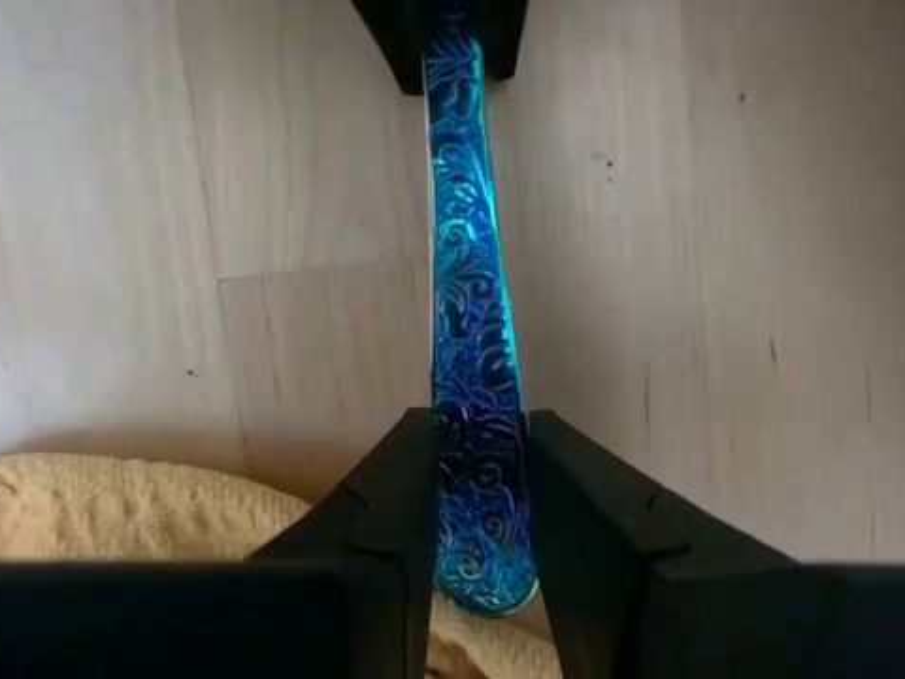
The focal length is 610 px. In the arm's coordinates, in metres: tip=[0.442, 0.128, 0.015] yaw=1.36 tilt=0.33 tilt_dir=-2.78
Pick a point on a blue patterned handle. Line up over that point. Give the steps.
Blue patterned handle: at (485, 557)
Where the gripper would land: (483, 443)
Offset right in the picture ≈ 0.002 m
Offset up in the picture ≈ -0.018 m
Picture right, in the arm's axes = (cos(yaw), sin(yaw)) = (cos(1.36), sin(1.36)) = (0.209, 0.978)
Picture up, in the arm's axes = (-sin(yaw), cos(yaw)) = (-0.978, 0.209)
Move = offset right · picture right + offset up · picture up = 0.002 · (0.209, 0.978) + (-0.018) · (-0.978, 0.209) = (0.018, -0.002) m
Target = tip + move = (0.442, 0.128) + (0.018, -0.002) = (0.460, 0.126) m
Distance to move = √(0.018² + (-0.002)²) = 0.018 m
Lined up to begin with (within 0.02 m)? 0.018 < 0.02, so yes
